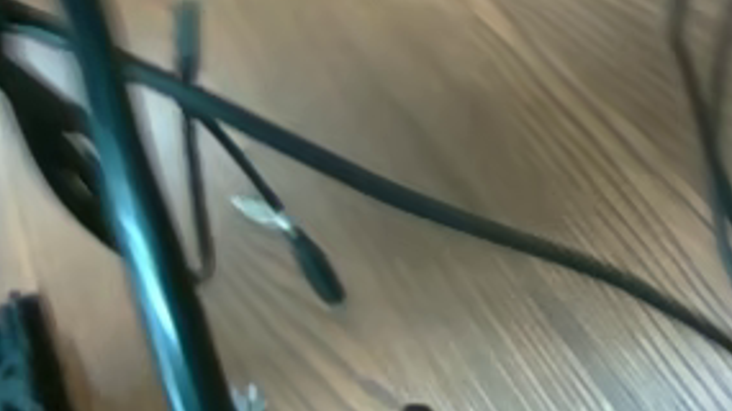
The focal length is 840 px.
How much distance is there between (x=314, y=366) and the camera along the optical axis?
0.435 m

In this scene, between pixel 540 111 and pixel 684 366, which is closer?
pixel 684 366

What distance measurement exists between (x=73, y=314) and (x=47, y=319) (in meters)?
0.029

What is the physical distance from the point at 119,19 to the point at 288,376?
31.9 cm

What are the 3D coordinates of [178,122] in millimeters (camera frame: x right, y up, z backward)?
(-124, 55, -544)

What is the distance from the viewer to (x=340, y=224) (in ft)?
1.462

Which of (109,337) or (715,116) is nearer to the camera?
(715,116)

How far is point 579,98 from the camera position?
38.2 cm

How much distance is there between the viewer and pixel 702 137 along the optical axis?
34.6 cm

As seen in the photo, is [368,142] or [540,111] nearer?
[540,111]

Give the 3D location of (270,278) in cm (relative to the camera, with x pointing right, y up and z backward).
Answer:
(-5.3, -4.0, -46.5)

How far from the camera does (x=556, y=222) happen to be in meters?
0.376

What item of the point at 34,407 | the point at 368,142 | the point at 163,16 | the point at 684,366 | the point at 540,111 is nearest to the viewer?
the point at 684,366

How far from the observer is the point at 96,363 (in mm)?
533

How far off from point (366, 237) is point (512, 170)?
8.6cm

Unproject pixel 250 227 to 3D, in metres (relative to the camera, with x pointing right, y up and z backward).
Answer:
(-0.067, -0.012, -0.483)

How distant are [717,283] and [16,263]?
1.596ft

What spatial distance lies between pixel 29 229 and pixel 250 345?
248 mm

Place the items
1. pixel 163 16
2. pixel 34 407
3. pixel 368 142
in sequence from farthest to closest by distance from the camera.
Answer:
pixel 163 16, pixel 34 407, pixel 368 142

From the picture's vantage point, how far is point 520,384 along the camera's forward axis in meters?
0.369

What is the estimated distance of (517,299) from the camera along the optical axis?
0.378m

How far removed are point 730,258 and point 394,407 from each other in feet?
0.541

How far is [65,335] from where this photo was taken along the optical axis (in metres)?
0.558
